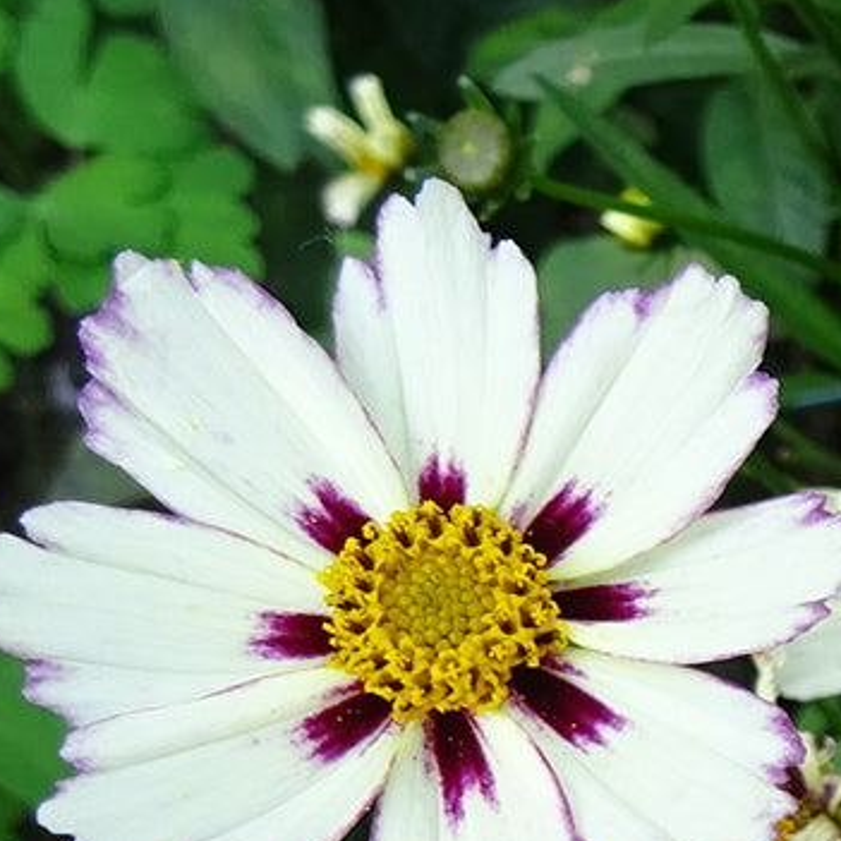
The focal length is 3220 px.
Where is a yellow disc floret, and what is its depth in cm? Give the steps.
Pixel: (439, 609)
Edges: (334, 612), (557, 607)
Size in pixels = sqrt((557 - 334)**2 + (612 - 607)**2) = 223 px
True size ~ 1.2 cm
Depth = focal length * true size / size in pixels = 3220 * 1.2 / 223 = 17.3 cm
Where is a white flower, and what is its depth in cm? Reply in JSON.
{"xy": [420, 597], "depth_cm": 17.5}
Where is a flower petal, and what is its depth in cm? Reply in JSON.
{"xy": [135, 604], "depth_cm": 17.3}
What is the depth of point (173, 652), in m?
0.174
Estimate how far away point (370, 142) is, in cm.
24.8
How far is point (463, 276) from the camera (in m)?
0.173
